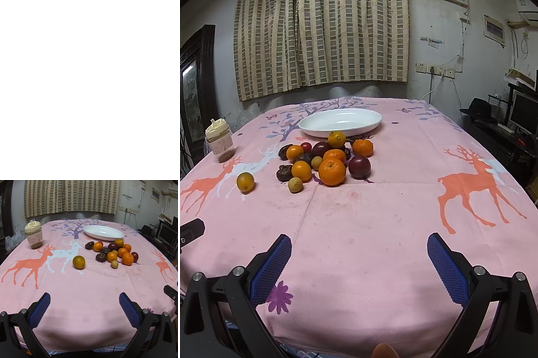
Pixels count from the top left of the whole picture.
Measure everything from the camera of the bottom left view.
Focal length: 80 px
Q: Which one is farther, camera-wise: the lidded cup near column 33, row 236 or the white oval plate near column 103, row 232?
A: the white oval plate
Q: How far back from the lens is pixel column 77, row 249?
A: approx. 13.4 inches
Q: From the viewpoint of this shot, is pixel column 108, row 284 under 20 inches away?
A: yes
